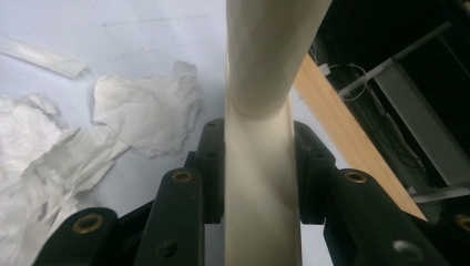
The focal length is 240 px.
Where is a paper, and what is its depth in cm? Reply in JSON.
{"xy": [147, 106], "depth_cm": 17.1}
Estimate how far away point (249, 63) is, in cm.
7.6
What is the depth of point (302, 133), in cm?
9.5
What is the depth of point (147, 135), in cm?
16.3
